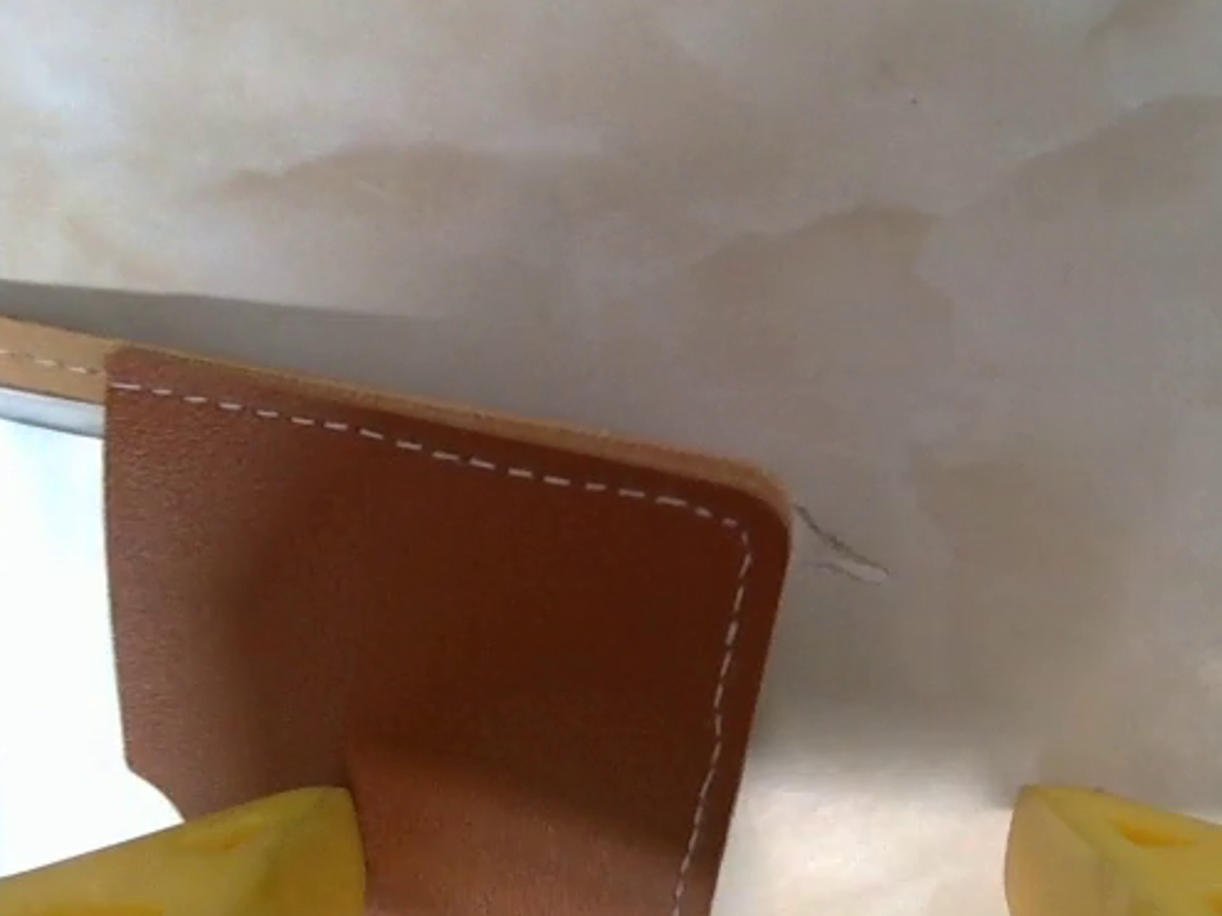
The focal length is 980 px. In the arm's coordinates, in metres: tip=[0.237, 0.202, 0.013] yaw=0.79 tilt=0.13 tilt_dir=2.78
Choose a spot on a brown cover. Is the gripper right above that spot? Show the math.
Brown cover: at (494, 623)
Where the gripper would land: (685, 834)
Offset right in the picture ≈ -0.015 m
Offset up in the picture ≈ 0.024 m
Picture right, in the arm's axes = (cos(yaw), sin(yaw)) = (cos(0.79), sin(0.79)) = (0.704, 0.710)
Picture up, in the arm's axes = (-sin(yaw), cos(yaw)) = (-0.710, 0.704)
Move = offset right * picture right + offset up * picture up = -0.015 * (0.704, 0.710) + 0.024 * (-0.710, 0.704) = (-0.028, 0.006) m
Goal = tip + move = (0.237, 0.202) + (-0.028, 0.006) = (0.209, 0.208) m
Length of the move = sqrt((-0.028)^2 + 0.006^2) = 0.029 m
Lined up (within 0.02 m)? 0.029 >= 0.02, so no
